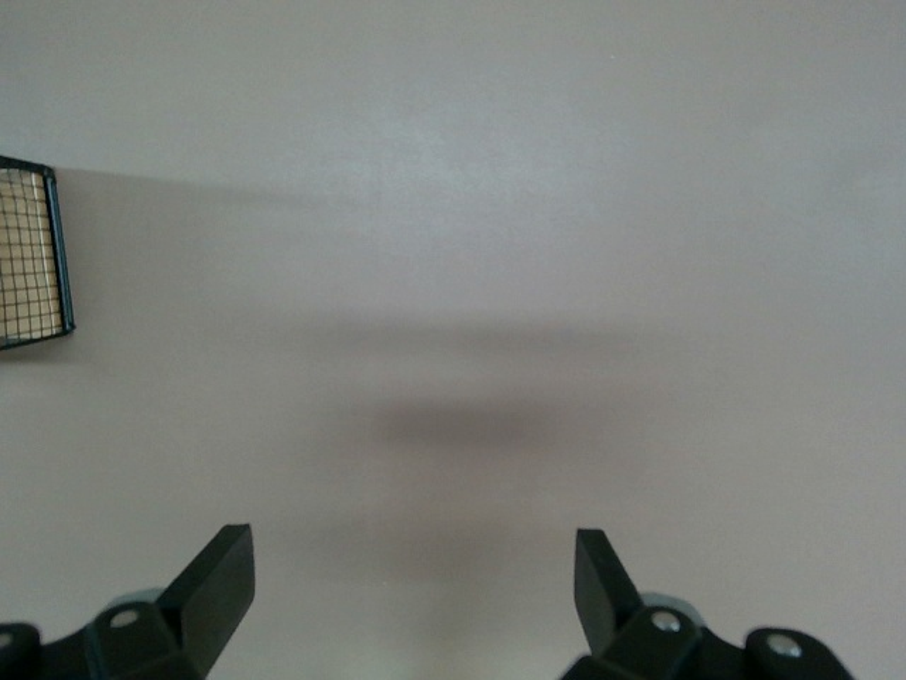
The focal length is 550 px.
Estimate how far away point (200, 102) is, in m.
0.493
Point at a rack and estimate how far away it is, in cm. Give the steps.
Location: (31, 255)
Endpoints: (37, 165), (37, 342)
Apparent size = 342 - 165 = 177 px
Physical size ≈ 16.1 cm
Depth = focal length · physical size / apparent size = 550 · 16.1 / 177 = 50.0 cm
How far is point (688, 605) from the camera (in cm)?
58.8
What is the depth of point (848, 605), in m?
0.589
